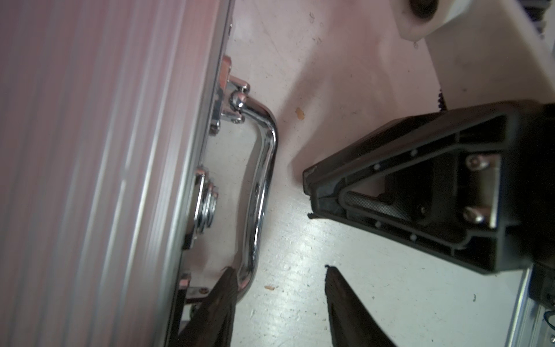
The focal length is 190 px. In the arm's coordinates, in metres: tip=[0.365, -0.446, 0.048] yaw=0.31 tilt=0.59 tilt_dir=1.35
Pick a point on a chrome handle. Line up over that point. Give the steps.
Chrome handle: pixel (245, 104)
Going straight down, the gripper lands at: (262, 256)
Gap right in the image ≈ -0.013 m
Gap up in the image ≈ 0.088 m
Image right, in the arm's axes = (cos(yaw), sin(yaw)) = (cos(0.31), sin(0.31)) = (0.952, 0.305)
Image up, in the arm's axes = (-sin(yaw), cos(yaw)) = (-0.305, 0.952)
Move = gap right × image right + gap up × image up = -0.013 × (0.952, 0.305) + 0.088 × (-0.305, 0.952) = (-0.039, 0.080) m
Target = tip + move = (0.365, -0.446) + (-0.039, 0.080) = (0.326, -0.366) m
Distance to move = √((-0.039)² + 0.080²) = 0.089 m
Lined up before moving (within 0.02 m)? 0.089 ≥ 0.02, so no
